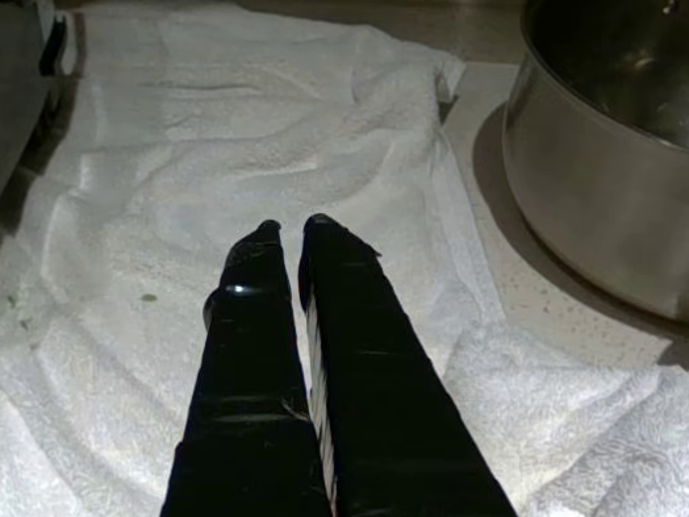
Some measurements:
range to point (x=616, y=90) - 59.2 cm
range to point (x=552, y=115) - 47.6 cm
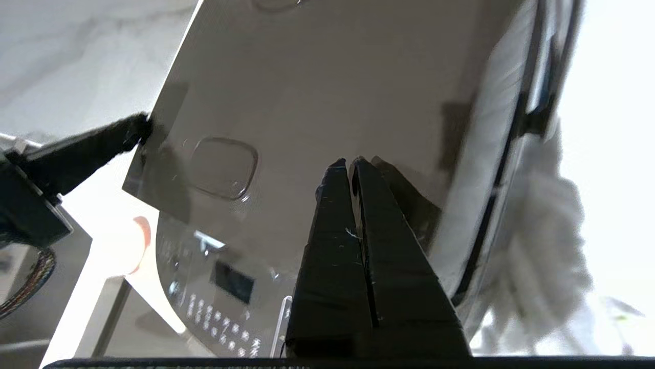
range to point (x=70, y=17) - 57.0 cm
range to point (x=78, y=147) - 21.9 cm
